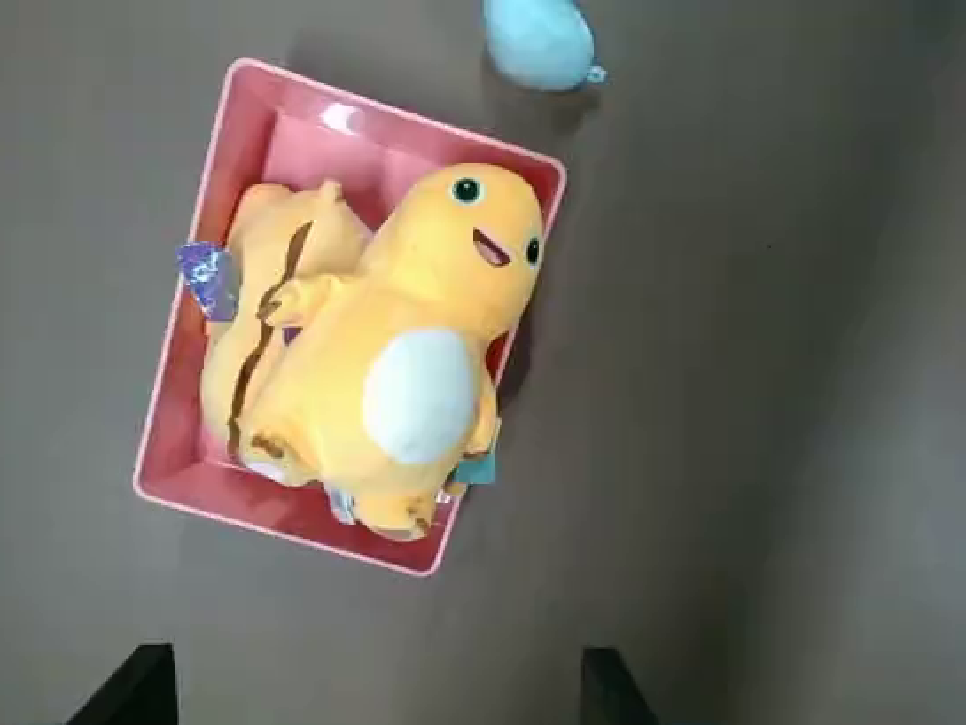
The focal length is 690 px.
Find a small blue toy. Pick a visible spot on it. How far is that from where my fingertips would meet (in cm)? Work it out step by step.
Where the fingertips would meet: at (383, 658), depth ≈ 15.6 cm
Small blue toy: at (539, 41), depth ≈ 48.7 cm
Forward = object depth − fingertip depth = 48.7 − 15.6 = 33.1 cm
Right of the fingertips ≈ 9.4 cm
Down from the fingertips ≈ -33.2 cm
Total distance = √(forward² + right² + down²) = √(33.1² + 9.4² + (-33.2)²) = 47.8 cm
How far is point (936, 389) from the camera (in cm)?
61.3
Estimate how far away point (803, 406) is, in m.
0.613
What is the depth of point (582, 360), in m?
0.601
